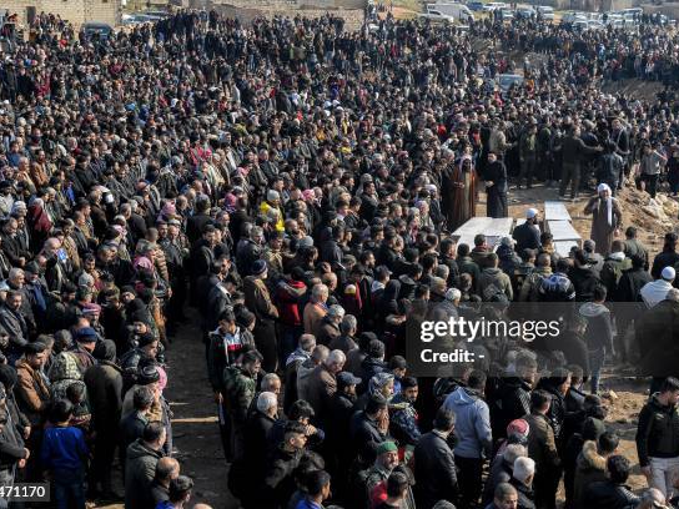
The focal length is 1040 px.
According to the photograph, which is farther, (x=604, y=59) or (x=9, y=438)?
(x=604, y=59)

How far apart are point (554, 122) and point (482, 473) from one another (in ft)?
48.5

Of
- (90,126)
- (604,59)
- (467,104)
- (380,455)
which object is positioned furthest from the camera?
(604,59)

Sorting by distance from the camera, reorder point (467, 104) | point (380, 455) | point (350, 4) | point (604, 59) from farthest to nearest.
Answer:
point (350, 4)
point (604, 59)
point (467, 104)
point (380, 455)

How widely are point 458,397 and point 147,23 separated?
125 ft

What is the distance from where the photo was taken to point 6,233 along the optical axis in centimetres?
1272

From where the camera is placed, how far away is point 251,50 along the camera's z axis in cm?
3546

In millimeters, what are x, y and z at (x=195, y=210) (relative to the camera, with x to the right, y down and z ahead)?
(-2074, -638, 15003)

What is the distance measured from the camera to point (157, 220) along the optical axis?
14.1m

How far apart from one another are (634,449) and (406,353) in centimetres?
274

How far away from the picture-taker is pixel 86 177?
54.1 ft

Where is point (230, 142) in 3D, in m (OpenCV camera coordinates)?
(-2.10, -2.15, 20.09)

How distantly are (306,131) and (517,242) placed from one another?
8.22 m

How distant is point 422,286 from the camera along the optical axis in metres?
11.0

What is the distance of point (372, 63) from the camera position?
1485 inches

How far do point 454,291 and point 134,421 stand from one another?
13.7 ft

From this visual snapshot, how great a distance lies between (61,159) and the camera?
17114mm

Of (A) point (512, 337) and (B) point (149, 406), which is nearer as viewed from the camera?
(B) point (149, 406)

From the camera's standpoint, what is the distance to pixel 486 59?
141 feet

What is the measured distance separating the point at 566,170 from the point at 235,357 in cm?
1260

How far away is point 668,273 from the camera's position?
12314mm

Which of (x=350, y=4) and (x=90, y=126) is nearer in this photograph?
(x=90, y=126)

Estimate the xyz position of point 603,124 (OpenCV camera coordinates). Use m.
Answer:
(5.51, -2.72, 21.79)
